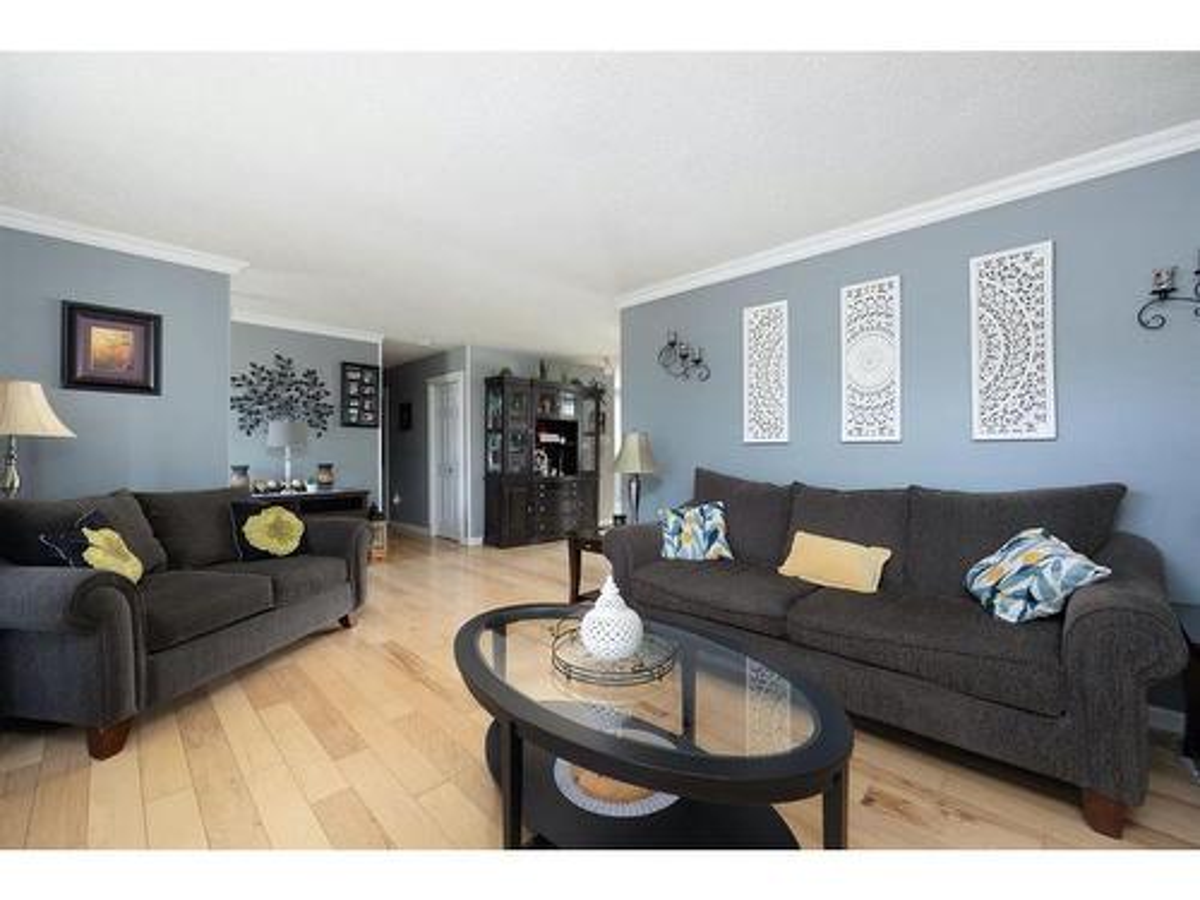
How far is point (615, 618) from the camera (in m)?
1.510
